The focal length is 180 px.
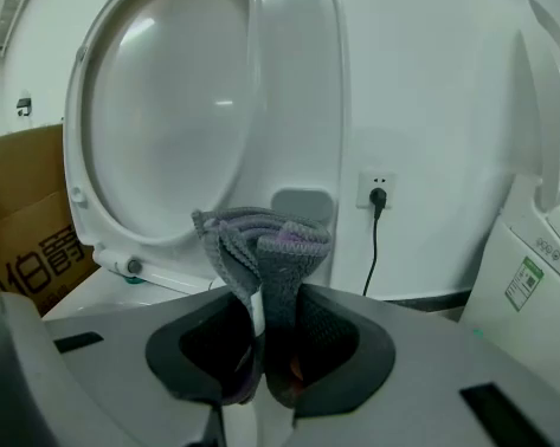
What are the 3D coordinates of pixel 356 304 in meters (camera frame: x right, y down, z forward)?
(0.036, 0.038, 0.078)

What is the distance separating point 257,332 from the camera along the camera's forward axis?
0.09 meters

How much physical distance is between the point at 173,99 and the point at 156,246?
0.505ft

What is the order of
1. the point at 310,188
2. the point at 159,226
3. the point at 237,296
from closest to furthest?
1. the point at 237,296
2. the point at 310,188
3. the point at 159,226

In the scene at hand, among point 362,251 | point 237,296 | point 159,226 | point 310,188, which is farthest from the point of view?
point 159,226

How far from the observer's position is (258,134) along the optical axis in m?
0.11

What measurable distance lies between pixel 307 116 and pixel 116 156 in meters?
0.21

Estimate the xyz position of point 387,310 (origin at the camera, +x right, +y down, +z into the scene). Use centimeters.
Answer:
(4.8, 4.0, 7.0)

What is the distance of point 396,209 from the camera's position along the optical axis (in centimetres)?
12.2

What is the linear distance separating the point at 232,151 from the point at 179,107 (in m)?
0.07

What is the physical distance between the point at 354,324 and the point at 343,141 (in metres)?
0.10

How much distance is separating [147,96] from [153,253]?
0.17 m

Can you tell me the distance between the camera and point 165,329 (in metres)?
0.06

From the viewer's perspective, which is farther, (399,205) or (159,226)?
(159,226)

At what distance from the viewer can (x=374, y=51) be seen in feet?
0.25

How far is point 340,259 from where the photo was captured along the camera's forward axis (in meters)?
0.14

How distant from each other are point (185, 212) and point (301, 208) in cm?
10.9

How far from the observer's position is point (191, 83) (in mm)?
107

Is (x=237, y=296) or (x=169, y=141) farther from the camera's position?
(x=169, y=141)

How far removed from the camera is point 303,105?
0.10m

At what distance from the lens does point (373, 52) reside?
7.6 cm

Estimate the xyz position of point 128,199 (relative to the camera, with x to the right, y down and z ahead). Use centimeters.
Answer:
(-17.3, -2.3, 16.5)
